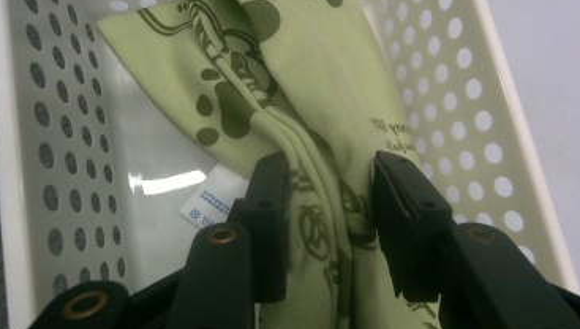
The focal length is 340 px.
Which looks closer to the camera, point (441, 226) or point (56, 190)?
point (441, 226)

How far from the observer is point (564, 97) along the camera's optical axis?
0.229 metres

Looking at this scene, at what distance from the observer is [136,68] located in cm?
11.2

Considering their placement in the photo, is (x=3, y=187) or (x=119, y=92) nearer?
(x=3, y=187)

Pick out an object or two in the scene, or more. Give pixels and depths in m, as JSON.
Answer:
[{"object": "basket", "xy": [476, 113], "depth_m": 0.143}, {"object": "small white care label", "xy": [210, 200], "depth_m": 0.177}, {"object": "cloth", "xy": [312, 89], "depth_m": 0.098}]

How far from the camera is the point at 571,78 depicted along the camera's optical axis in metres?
0.232

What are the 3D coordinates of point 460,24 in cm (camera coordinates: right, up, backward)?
(7.3, 6.0, -14.3)

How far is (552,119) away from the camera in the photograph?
22.5 centimetres

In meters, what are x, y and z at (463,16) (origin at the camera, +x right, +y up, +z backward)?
(0.073, 0.062, -0.140)

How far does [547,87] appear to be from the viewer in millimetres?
228

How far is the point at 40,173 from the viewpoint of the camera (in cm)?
11.0

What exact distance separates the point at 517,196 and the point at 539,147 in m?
0.120

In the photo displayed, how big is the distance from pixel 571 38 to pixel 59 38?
0.312 m

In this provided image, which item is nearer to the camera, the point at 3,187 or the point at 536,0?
the point at 3,187

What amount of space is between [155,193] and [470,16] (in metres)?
0.165

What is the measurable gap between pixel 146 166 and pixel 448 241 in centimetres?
15.1

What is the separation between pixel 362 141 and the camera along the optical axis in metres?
0.095

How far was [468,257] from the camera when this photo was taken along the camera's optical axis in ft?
0.204
